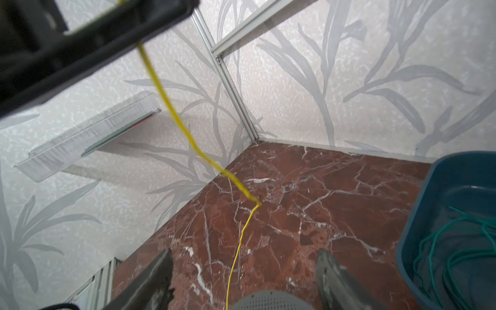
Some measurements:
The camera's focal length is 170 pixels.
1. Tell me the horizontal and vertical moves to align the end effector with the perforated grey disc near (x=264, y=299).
35 millimeters to the right / 197 millimeters down.
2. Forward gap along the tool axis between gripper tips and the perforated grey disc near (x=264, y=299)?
About 75 millimeters.
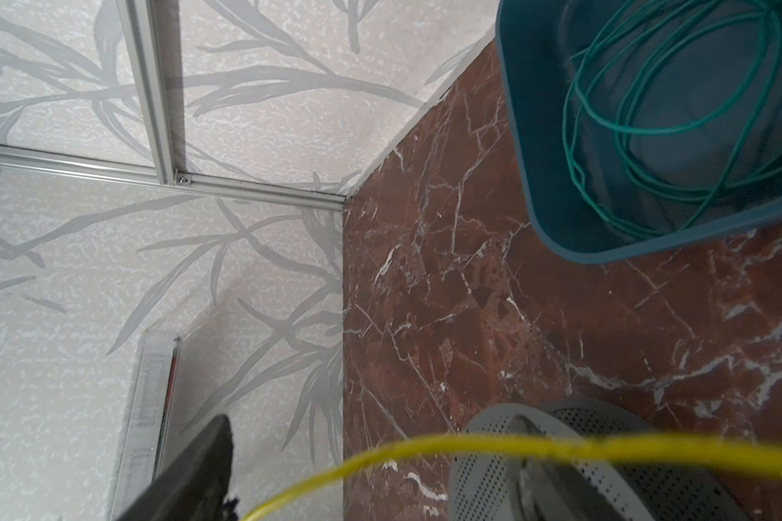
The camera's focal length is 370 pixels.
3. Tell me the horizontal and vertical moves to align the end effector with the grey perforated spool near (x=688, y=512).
185 millimeters to the right / 143 millimeters down.
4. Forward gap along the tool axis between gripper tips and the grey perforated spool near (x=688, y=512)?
About 53 millimeters.
